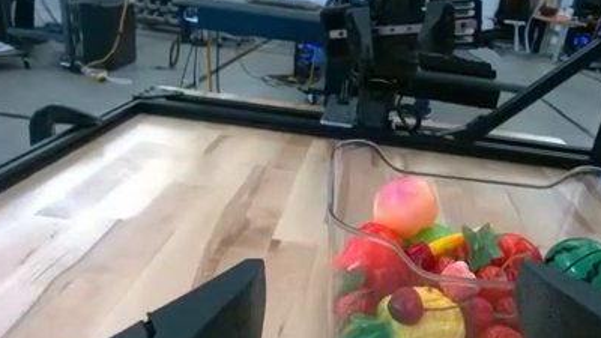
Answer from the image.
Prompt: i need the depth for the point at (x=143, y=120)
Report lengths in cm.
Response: 54.6 centimetres.

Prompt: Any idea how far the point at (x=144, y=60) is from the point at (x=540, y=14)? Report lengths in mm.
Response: 2596 millimetres.

